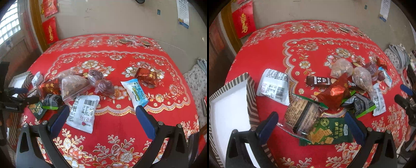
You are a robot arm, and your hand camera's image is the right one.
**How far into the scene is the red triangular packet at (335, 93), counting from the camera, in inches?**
The red triangular packet at (335, 93) sits about 4.5 inches away.

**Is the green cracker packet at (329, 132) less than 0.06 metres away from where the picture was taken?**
no

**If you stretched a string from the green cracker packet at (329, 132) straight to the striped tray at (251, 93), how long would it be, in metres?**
Somewhere around 0.156 metres.

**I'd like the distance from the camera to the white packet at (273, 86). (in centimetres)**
13.2 centimetres from the camera.

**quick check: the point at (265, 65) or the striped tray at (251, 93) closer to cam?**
The striped tray at (251, 93) is nearer the lens.

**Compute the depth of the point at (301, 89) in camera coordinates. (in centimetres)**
The depth is 15.5 centimetres.

